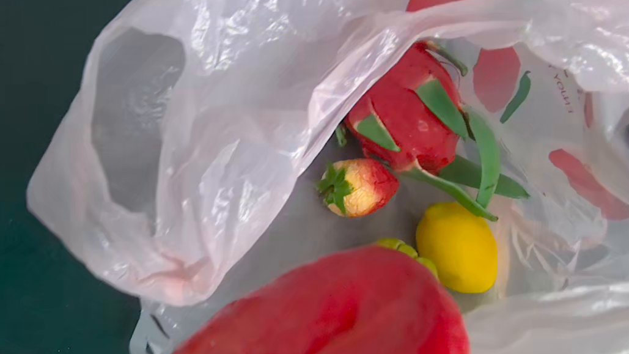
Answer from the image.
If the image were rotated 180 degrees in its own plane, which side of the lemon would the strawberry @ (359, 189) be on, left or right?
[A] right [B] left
A
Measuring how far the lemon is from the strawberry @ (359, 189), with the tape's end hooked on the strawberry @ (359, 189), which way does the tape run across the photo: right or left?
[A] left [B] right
B
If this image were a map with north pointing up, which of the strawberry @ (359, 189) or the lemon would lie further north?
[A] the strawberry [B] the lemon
A
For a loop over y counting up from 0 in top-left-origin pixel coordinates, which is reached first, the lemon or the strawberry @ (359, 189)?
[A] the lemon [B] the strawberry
B
